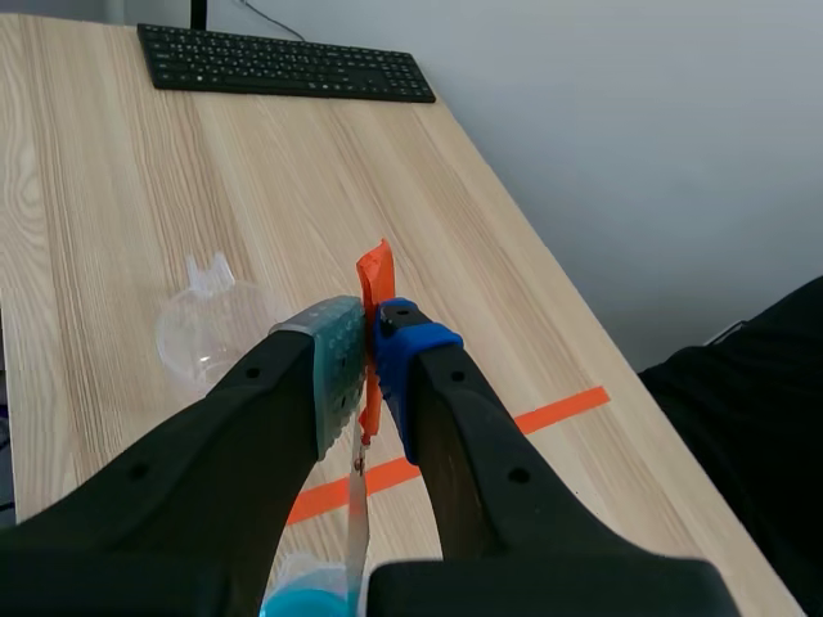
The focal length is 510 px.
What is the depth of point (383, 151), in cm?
68.7
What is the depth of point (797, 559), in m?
0.687
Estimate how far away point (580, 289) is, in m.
1.108
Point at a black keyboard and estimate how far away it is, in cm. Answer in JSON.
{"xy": [284, 62], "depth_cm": 70.1}
